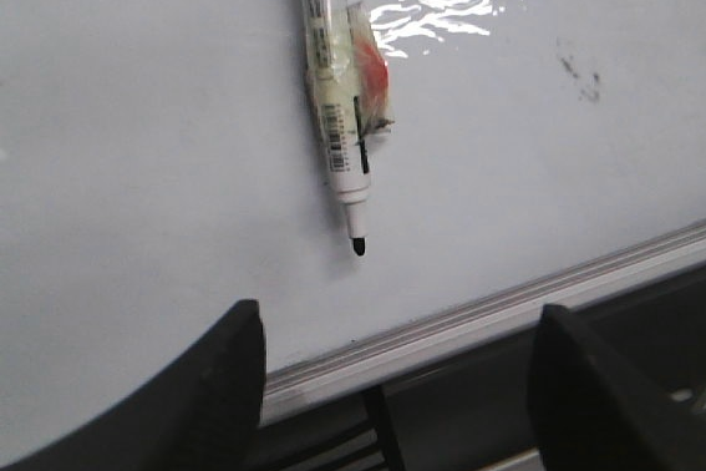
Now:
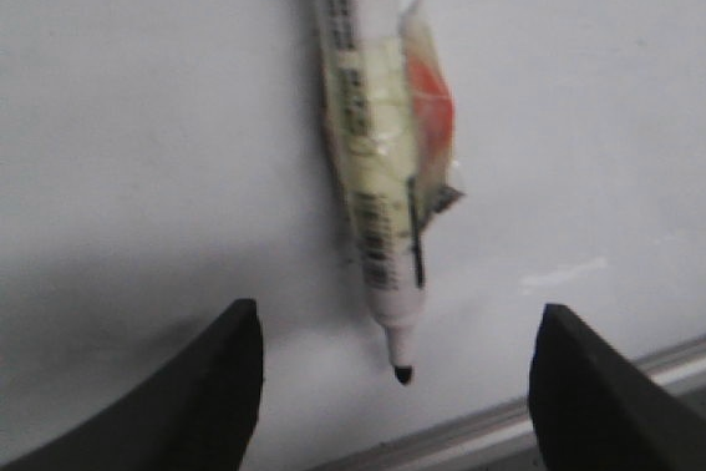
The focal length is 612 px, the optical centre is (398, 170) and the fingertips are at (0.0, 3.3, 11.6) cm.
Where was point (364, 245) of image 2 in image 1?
[328, 142]
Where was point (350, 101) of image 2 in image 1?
[319, 47]
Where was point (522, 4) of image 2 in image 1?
[426, 13]
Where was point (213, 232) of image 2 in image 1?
[238, 157]
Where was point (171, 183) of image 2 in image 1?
[213, 122]
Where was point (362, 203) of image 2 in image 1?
[326, 112]
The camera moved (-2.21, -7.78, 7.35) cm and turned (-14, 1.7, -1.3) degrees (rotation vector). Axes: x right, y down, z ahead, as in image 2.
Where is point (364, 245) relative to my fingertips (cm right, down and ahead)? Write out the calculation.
In image 1: (328, 142)
Lens distortion: small
Corrected for the turn = (328, 142) rotated by (14, -1.7, 1.3) degrees = (308, -15)
Parallax in y = -15 - 245 = -260 px
Pixels from centre = -15 - 170 = -185 px
Depth = (focal length * move down - pixels from centre * move ahead) / parallax = (612 * (-7.78) - (-185) * 7.35) / (-260) = (-4761.36 - (-1359.75)) / (-260) = -3401.61 / (-260) = 13.1 cm
Right of the camera = (x - centre x) * depth / focal length = (364 - 398) * 13.1 / 612 = -0.7 cm
Down from the camera = (y - centre y) * depth / focal length = (245 - 170) * 13.1 / 612 = 1.6 cm
Offset = (right, down, depth) - fingertips = (-0.7, 1.6, 13.1) - (0.0, 3.3, 11.6) = (-0.7, -1.7, 1.5) cm
Between the fingers? no
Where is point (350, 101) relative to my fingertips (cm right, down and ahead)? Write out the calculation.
In image 1: (319, 47)
Lens distortion: small
Corrected for the turn = (319, 47) rotated by (14, -1.7, 1.3) degrees = (298, -123)
Parallax in y = -123 - 101 = -224 px
Pixels from centre = -123 - 170 = -293 px
Depth = (focal length * move down - pixels from centre * move ahead) / parallax = (612 * (-7.78) - (-293) * 7.35) / (-224) = (-4761.36 - (-2153.55)) / (-224) = -2607.81 / (-224) = 11.6 cm
Right of the camera = (x - centre x) * depth / focal length = (350 - 398) * 11.6 / 612 = -0.9 cm
Down from the camera = (y - centre y) * depth / focal length = (101 - 170) * 11.6 / 612 = -1.3 cm
Offset = (right, down, depth) - fingertips = (-0.9, -1.3, 11.6) - (0.0, 3.3, 11.6) = (-0.9, -4.6, 0.0) cm
Between the fingers? no
